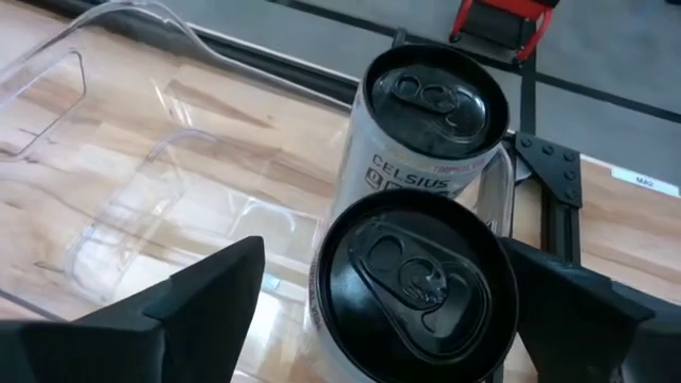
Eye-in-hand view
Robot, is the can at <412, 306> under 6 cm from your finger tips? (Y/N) Y.
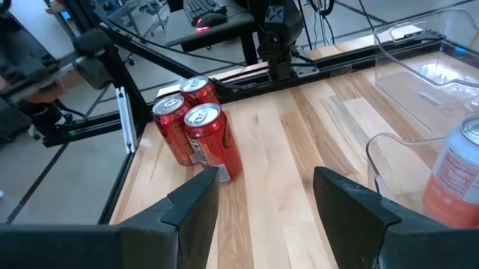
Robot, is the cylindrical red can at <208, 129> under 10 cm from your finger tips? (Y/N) N.
